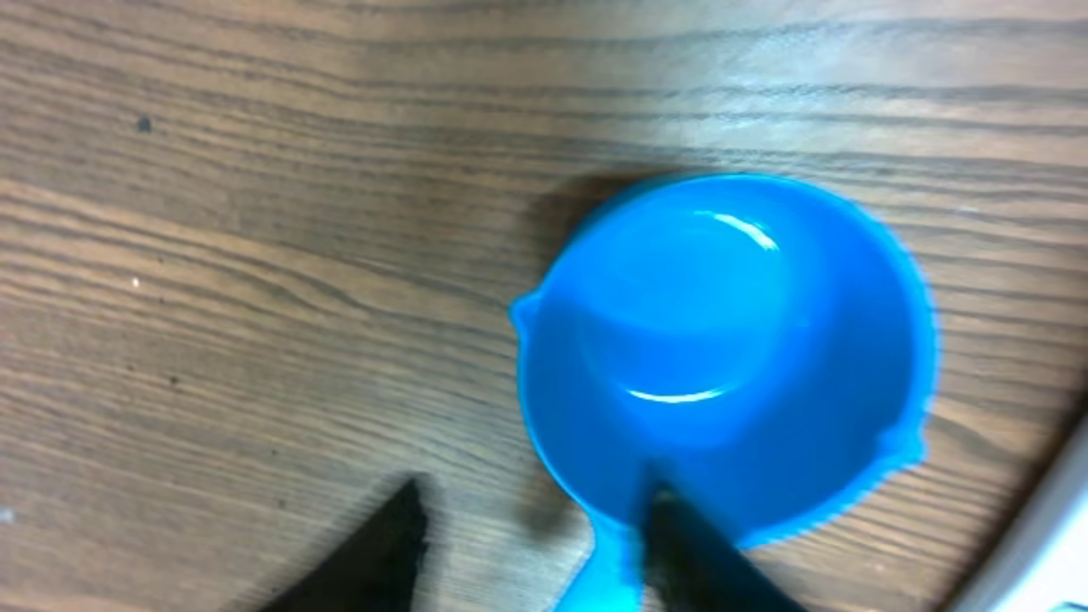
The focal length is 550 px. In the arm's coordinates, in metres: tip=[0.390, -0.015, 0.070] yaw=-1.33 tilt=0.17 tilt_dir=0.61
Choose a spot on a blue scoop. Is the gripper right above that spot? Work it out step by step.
Blue scoop: at (723, 322)
Spot straight below the gripper: (548, 430)
Offset right in the picture ~ 0.045 m
Offset up in the picture ~ 0.014 m
Picture right, in the arm's axes = (cos(yaw), sin(yaw)) = (cos(-1.33), sin(-1.33)) = (0.238, -0.971)
Picture up, in the arm's axes = (-sin(yaw), cos(yaw)) = (0.971, 0.238)
Move = offset right * picture right + offset up * picture up = 0.045 * (0.238, -0.971) + 0.014 * (0.971, 0.238) = (0.024, -0.040) m
New position = tip + move = (0.390, -0.015) + (0.024, -0.040) = (0.414, -0.055) m
Length of the move = sqrt(0.024**2 + (-0.040)**2) = 0.047 m
Lined up (within 0.02 m)? 0.047 >= 0.02, so no
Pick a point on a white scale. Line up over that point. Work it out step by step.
White scale: at (1032, 577)
Spot straight below the gripper: (548, 430)
Offset right in the picture ~ 0.141 m
Offset up in the picture ~ -0.060 m
Picture right, in the arm's axes = (cos(yaw), sin(yaw)) = (cos(-1.33), sin(-1.33)) = (0.238, -0.971)
Picture up, in the arm's axes = (-sin(yaw), cos(yaw)) = (0.971, 0.238)
Move = offset right * picture right + offset up * picture up = 0.141 * (0.238, -0.971) + (-0.060) * (0.971, 0.238) = (-0.025, -0.151) m
New position = tip + move = (0.390, -0.015) + (-0.025, -0.151) = (0.365, -0.166) m
Length of the move = sqrt((-0.025)**2 + (-0.151)**2) = 0.153 m
Lined up before moving (within 0.02 m)? 0.153 >= 0.02, so no
